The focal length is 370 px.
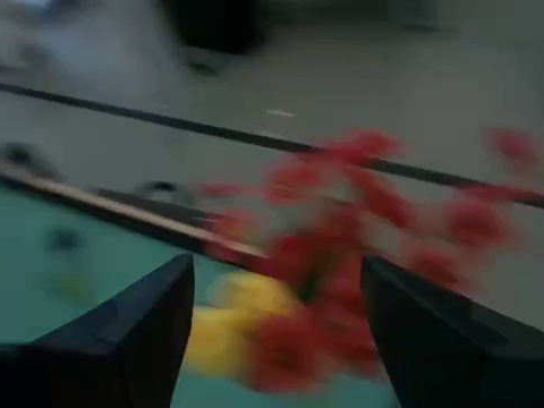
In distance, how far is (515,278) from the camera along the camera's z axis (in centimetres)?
140.8

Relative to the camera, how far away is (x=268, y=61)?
242.8 cm

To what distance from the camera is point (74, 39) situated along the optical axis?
284.0 cm

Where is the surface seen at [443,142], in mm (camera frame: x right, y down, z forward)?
(838, -303, 1868)

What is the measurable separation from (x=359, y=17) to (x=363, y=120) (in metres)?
1.10

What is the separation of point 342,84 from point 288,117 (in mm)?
419

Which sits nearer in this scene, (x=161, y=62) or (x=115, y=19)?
(x=161, y=62)

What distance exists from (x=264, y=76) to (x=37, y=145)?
144.2 centimetres

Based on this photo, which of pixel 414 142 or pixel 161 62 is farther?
pixel 161 62

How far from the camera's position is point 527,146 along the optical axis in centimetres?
181.0

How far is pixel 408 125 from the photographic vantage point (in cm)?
196.2

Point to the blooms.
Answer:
(334,249)

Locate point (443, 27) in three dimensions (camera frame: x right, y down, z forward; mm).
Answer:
(1115, -1151, 2481)

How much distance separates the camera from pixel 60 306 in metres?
0.52

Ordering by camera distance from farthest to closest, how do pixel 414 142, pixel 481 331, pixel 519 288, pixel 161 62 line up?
1. pixel 161 62
2. pixel 414 142
3. pixel 519 288
4. pixel 481 331

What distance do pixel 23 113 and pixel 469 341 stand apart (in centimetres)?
283.8

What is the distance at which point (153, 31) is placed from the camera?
9.245ft

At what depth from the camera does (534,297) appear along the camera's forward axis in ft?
4.46
